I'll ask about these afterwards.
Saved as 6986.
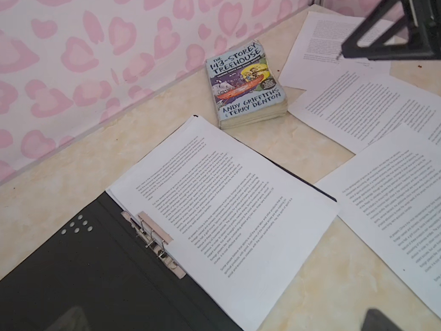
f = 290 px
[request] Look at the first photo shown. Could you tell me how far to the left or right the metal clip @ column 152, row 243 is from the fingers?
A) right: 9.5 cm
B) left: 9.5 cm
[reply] B
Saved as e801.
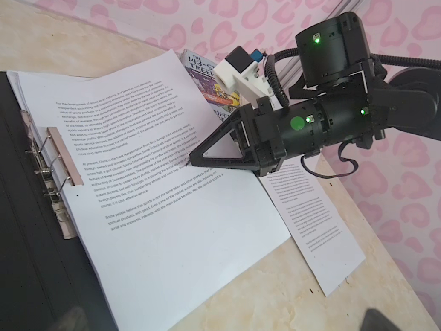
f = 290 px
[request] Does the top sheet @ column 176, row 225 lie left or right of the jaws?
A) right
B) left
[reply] B
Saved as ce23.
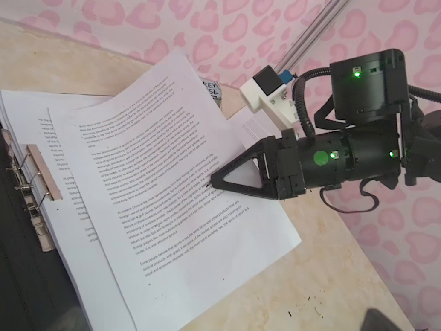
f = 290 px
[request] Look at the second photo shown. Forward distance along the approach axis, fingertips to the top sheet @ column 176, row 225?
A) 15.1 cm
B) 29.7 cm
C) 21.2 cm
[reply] C
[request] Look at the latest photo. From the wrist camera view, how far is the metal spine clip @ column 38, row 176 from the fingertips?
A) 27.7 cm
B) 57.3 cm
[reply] A
